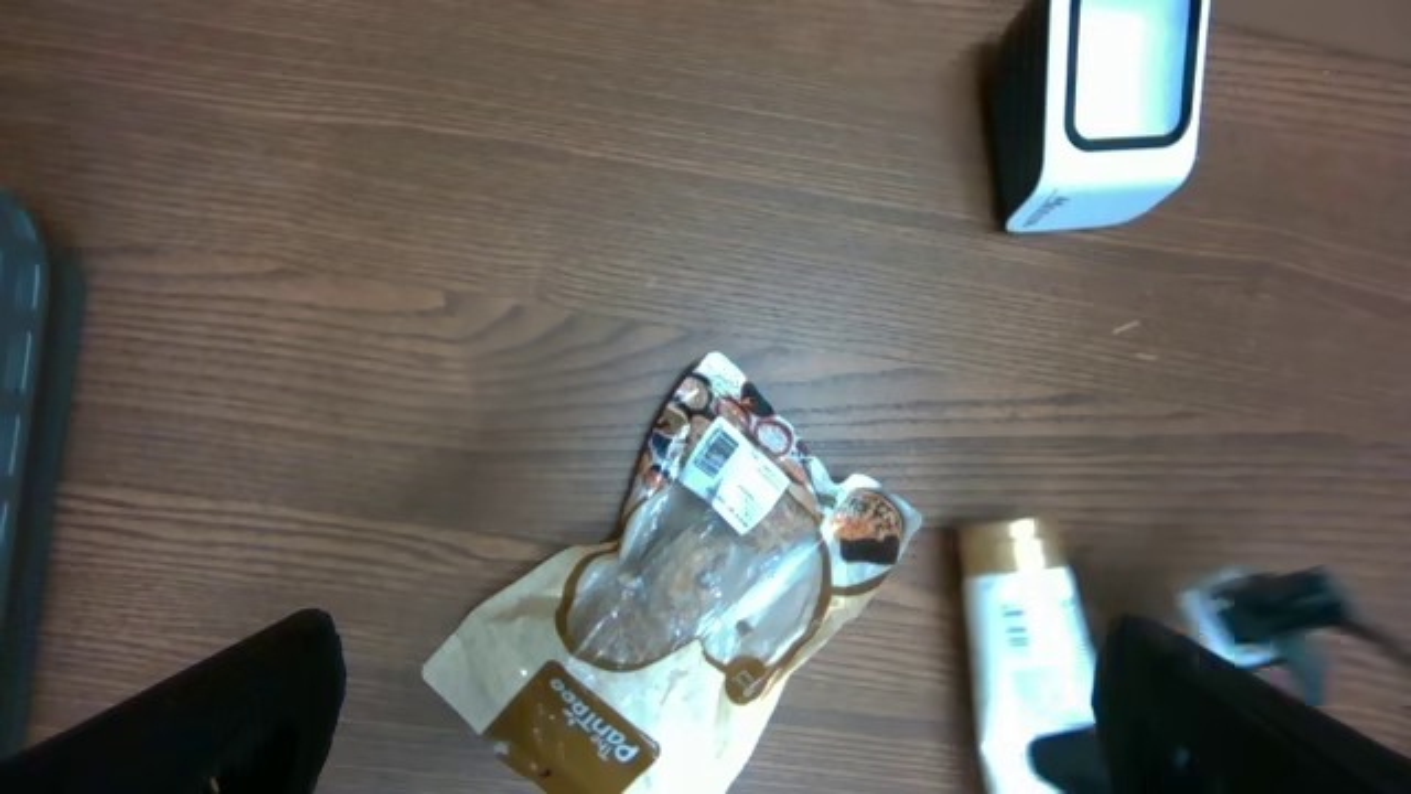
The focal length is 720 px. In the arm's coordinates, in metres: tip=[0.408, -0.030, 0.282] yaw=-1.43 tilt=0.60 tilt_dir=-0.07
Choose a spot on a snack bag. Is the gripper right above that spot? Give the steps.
Snack bag: at (620, 662)
Spot straight below the gripper: (628, 535)
Error right in the picture ≈ -0.003 m
Error up in the picture ≈ -0.060 m
Picture right, in the arm's axes = (cos(yaw), sin(yaw)) = (cos(-1.43), sin(-1.43)) = (0.140, -0.990)
Picture up, in the arm's axes = (-sin(yaw), cos(yaw)) = (0.990, 0.140)
Move = error right * picture right + error up * picture up = -0.003 * (0.140, -0.990) + (-0.060) * (0.990, 0.140) = (-0.060, -0.005) m
New position = tip + move = (0.408, -0.030) + (-0.060, -0.005) = (0.348, -0.035) m
Distance to move = sqrt((-0.060)^2 + (-0.005)^2) = 0.060 m
Lined up (within 0.02 m)? 0.060 >= 0.02, so no
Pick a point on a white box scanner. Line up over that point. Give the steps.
White box scanner: at (1099, 62)
Spot straight below the gripper: (628, 535)
Error right in the picture ≈ 0.228 m
Error up in the picture ≈ 0.239 m
Picture right, in the arm's axes = (cos(yaw), sin(yaw)) = (cos(-1.43), sin(-1.43)) = (0.140, -0.990)
Picture up, in the arm's axes = (-sin(yaw), cos(yaw)) = (0.990, 0.140)
Move = error right * picture right + error up * picture up = 0.228 * (0.140, -0.990) + 0.239 * (0.990, 0.140) = (0.269, -0.192) m
New position = tip + move = (0.408, -0.030) + (0.269, -0.192) = (0.677, -0.222) m
Distance to move = sqrt(0.269^2 + (-0.192)^2) = 0.330 m
Lined up to begin with (within 0.02 m)? 0.330 >= 0.02, so no
